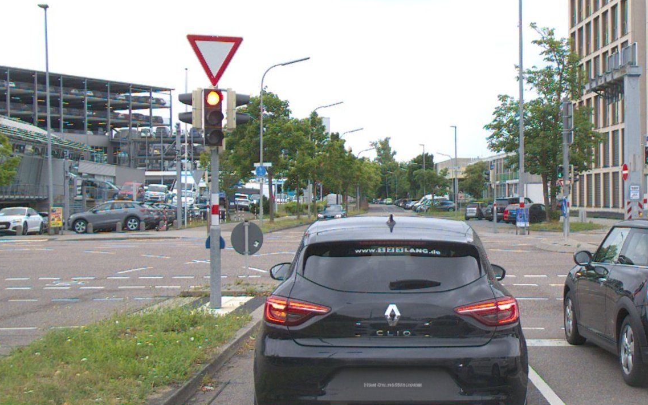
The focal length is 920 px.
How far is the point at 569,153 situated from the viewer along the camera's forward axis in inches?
2090

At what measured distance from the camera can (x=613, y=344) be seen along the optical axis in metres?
8.58

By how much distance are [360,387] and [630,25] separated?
249 ft

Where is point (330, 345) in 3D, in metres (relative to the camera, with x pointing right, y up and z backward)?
(0.04, -0.80, -5.42)

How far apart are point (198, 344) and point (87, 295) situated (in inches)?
333

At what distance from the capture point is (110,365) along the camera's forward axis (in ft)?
26.3

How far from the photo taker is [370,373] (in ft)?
17.4

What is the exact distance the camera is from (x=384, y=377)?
5.34 meters

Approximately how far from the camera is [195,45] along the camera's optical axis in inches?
542

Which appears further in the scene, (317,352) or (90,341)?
(90,341)

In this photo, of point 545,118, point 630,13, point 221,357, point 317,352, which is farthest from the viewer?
point 630,13

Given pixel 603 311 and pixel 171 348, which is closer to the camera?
pixel 603 311

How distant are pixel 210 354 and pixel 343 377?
3761 mm

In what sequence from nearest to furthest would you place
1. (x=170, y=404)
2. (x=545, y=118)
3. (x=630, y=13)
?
(x=170, y=404), (x=545, y=118), (x=630, y=13)

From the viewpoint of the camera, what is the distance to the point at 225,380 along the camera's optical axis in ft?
27.0

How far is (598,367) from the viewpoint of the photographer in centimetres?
873

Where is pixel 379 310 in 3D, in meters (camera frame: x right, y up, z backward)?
(0.32, -0.59, -5.30)

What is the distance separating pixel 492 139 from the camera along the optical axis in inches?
2329

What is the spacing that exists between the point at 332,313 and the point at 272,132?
49876 mm

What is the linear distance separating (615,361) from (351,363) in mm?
4636

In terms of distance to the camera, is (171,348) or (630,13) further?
(630,13)

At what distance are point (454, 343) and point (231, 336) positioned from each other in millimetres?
5009

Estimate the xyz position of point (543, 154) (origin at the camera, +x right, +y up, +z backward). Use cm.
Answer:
(1376, 288, -5677)
